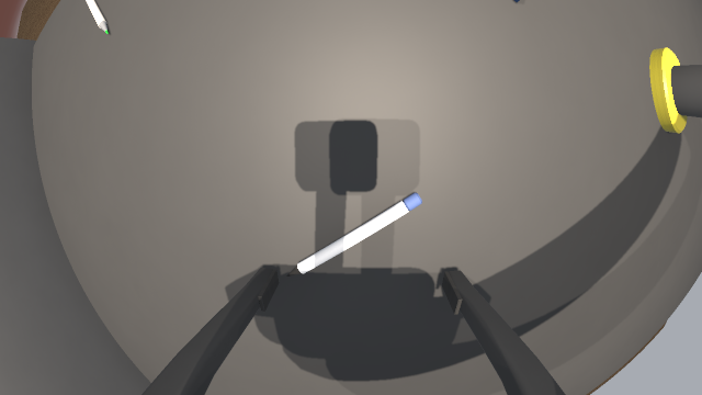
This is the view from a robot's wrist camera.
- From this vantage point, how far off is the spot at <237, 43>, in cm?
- 11.6 cm
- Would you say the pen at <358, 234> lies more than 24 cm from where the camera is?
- no
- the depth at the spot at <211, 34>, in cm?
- 11.4 cm
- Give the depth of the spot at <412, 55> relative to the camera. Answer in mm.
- 116 mm
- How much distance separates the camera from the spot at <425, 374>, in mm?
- 173 mm
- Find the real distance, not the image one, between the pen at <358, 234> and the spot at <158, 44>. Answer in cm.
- 18.4 cm
